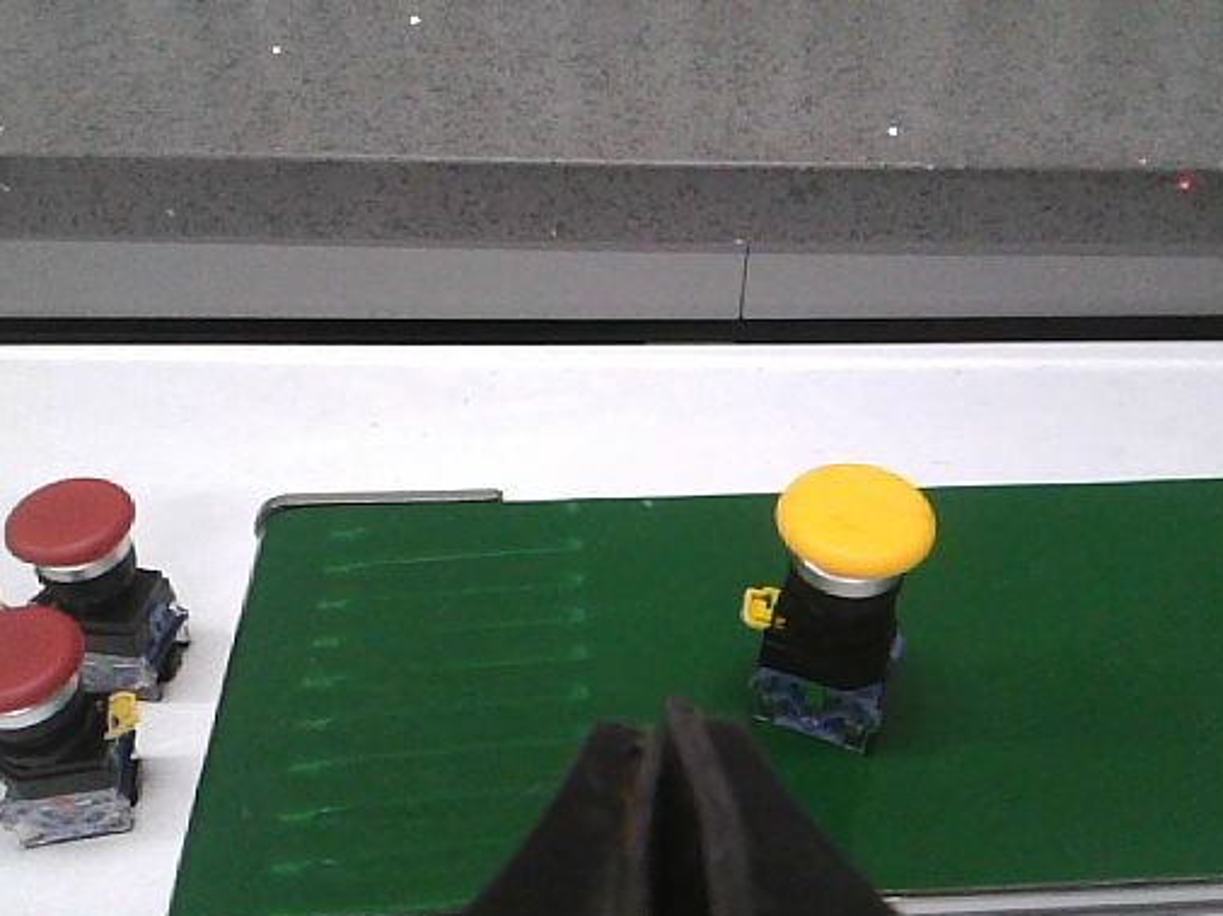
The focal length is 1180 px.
<question>Cutting the photo along a vertical line between the yellow button at <856, 520> and the red button at <71, 520>, which half, left or right, would the yellow button at <856, 520> end up in?</question>
<answer>right</answer>
<question>After turning this image 90 degrees to the left, is the yellow button at <856, 520> in the bottom or top half?</question>
<answer>top</answer>
